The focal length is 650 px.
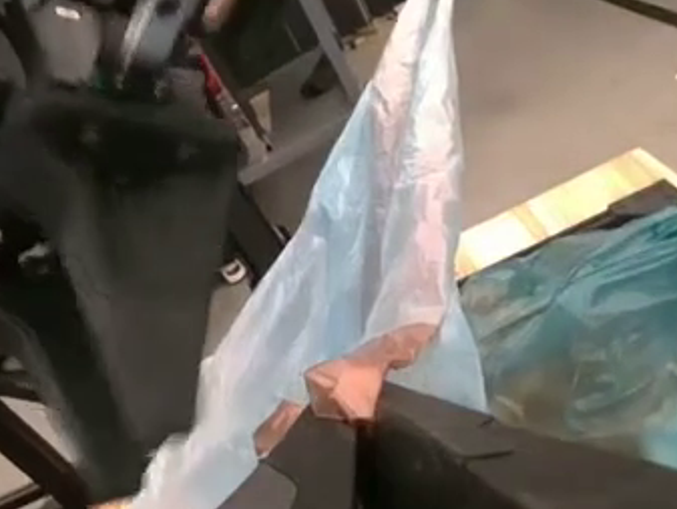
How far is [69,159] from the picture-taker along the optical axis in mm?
146

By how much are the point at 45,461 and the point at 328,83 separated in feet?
8.289

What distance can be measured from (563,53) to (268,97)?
1.350 m

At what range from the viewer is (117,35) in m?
0.151

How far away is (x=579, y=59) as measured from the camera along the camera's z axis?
2845 millimetres

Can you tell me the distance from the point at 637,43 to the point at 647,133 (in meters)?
0.684

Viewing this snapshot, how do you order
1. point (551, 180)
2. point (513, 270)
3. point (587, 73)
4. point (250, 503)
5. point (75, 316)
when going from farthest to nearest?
point (587, 73) > point (551, 180) > point (513, 270) > point (75, 316) > point (250, 503)

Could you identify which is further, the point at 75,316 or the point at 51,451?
the point at 51,451

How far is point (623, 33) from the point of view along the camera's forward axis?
285.1 cm

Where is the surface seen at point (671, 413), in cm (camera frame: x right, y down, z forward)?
(20.2, 9.7, 40.5)

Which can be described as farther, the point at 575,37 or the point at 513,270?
the point at 575,37

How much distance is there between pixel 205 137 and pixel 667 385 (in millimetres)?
361

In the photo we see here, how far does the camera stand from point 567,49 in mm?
2973

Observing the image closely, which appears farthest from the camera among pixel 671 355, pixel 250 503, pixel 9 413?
pixel 9 413

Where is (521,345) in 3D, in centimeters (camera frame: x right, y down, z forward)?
(12.3, 6.2, 45.0)

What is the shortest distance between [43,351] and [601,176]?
28.71 inches

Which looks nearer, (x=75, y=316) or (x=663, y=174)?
(x=75, y=316)

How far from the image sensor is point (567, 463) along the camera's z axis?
6.1cm

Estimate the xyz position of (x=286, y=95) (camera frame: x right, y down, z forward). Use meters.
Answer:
(-0.258, -0.756, 3.156)

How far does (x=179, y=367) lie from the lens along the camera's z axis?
145 millimetres

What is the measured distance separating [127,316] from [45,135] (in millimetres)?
45

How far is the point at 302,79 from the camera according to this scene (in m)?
3.184

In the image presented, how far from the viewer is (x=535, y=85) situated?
286.4 centimetres
